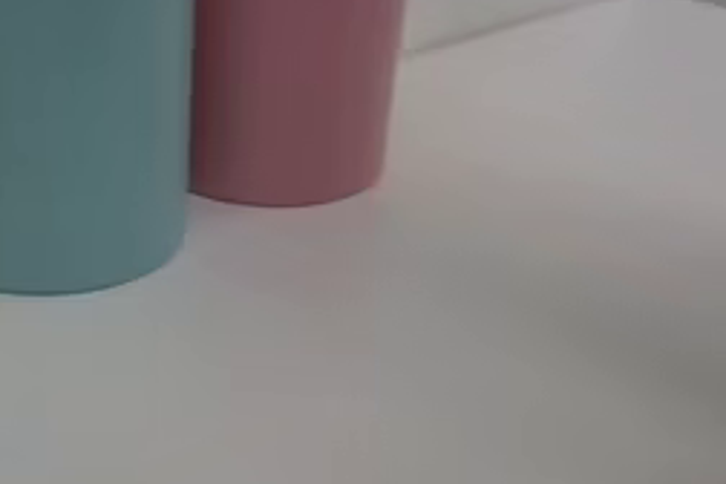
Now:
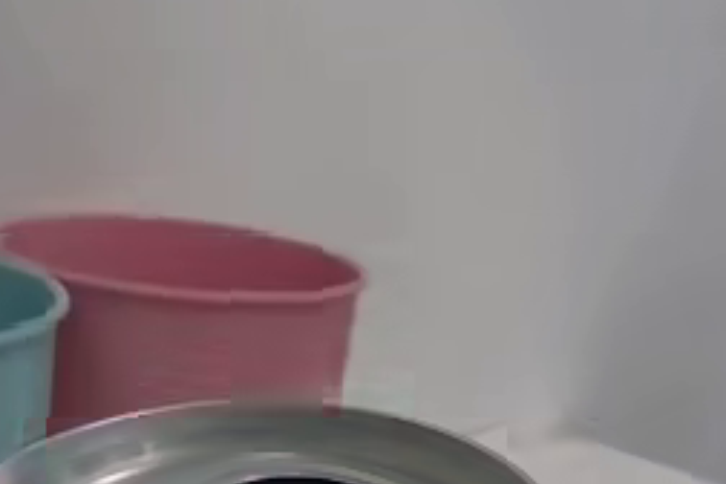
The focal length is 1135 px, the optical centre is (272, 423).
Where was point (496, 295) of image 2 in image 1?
out of view
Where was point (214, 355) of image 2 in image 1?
out of view
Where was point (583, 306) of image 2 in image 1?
out of view
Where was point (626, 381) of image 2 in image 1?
out of view
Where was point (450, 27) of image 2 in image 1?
out of view
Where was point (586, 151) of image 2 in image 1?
out of view
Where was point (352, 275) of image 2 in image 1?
out of view
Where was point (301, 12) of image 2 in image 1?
out of view
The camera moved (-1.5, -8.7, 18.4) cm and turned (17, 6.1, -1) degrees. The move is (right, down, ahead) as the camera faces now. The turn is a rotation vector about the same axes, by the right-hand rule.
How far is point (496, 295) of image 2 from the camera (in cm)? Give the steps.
In image 1: out of view, so can't triangulate
Depth ≈ 86.9 cm
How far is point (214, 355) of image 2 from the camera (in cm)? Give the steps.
In image 1: out of view, so can't triangulate
Depth ≈ 42.9 cm
